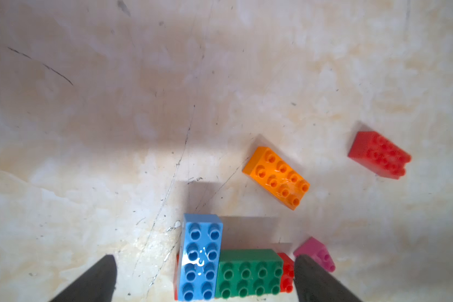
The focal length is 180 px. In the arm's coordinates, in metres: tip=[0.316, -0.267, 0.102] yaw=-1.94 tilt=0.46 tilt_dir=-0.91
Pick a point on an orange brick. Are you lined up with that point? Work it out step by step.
Orange brick: at (277, 177)
Spot straight below the gripper: (187, 224)
Error right in the picture ≈ 0.091 m
Error up in the picture ≈ 0.029 m
Picture right, in the arm's axes = (cos(yaw), sin(yaw)) = (cos(-1.94), sin(-1.94)) = (-0.361, -0.933)
Picture up, in the arm's axes = (-sin(yaw), cos(yaw)) = (0.933, -0.361)
Move = error right × picture right + error up × picture up = 0.091 × (-0.361, -0.933) + 0.029 × (0.933, -0.361) = (-0.006, -0.095) m
New position = tip + move = (0.316, -0.267) + (-0.006, -0.095) = (0.310, -0.362) m
Distance to move = √((-0.006)² + (-0.095)²) = 0.095 m
Lined up (within 0.02 m)? 0.095 ≥ 0.02, so no
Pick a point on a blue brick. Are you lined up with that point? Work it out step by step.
Blue brick: at (199, 241)
Spot straight below the gripper: (187, 224)
Error right in the picture ≈ 0.009 m
Error up in the picture ≈ -0.015 m
Picture right, in the arm's axes = (cos(yaw), sin(yaw)) = (cos(-1.94), sin(-1.94)) = (-0.361, -0.933)
Picture up, in the arm's axes = (-sin(yaw), cos(yaw)) = (0.933, -0.361)
Move = error right × picture right + error up × picture up = 0.009 × (-0.361, -0.933) + (-0.015) × (0.933, -0.361) = (-0.017, -0.003) m
New position = tip + move = (0.316, -0.267) + (-0.017, -0.003) = (0.299, -0.270) m
Distance to move = √((-0.017)² + (-0.003)²) = 0.017 m
Lined up (within 0.02 m)? 0.017 < 0.02, so yes
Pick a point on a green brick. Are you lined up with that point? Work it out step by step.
Green brick: at (250, 273)
Spot straight below the gripper: (187, 224)
Error right in the picture ≈ 0.055 m
Error up in the picture ≈ -0.047 m
Picture right, in the arm's axes = (cos(yaw), sin(yaw)) = (cos(-1.94), sin(-1.94)) = (-0.361, -0.933)
Picture up, in the arm's axes = (-sin(yaw), cos(yaw)) = (0.933, -0.361)
Move = error right × picture right + error up × picture up = 0.055 × (-0.361, -0.933) + (-0.047) × (0.933, -0.361) = (-0.064, -0.034) m
New position = tip + move = (0.316, -0.267) + (-0.064, -0.034) = (0.252, -0.301) m
Distance to move = √((-0.064)² + (-0.034)²) = 0.072 m
Lined up (within 0.02 m)? 0.072 ≥ 0.02, so no
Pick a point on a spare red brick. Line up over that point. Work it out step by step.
Spare red brick: at (379, 154)
Spot straight below the gripper: (187, 224)
Error right in the picture ≈ 0.217 m
Error up in the picture ≈ 0.048 m
Picture right, in the arm's axes = (cos(yaw), sin(yaw)) = (cos(-1.94), sin(-1.94)) = (-0.361, -0.933)
Picture up, in the arm's axes = (-sin(yaw), cos(yaw)) = (0.933, -0.361)
Move = error right × picture right + error up × picture up = 0.217 × (-0.361, -0.933) + 0.048 × (0.933, -0.361) = (-0.034, -0.220) m
New position = tip + move = (0.316, -0.267) + (-0.034, -0.220) = (0.282, -0.487) m
Distance to move = √((-0.034)² + (-0.220)²) = 0.223 m
Already lined up (within 0.02 m)? 0.223 ≥ 0.02, so no
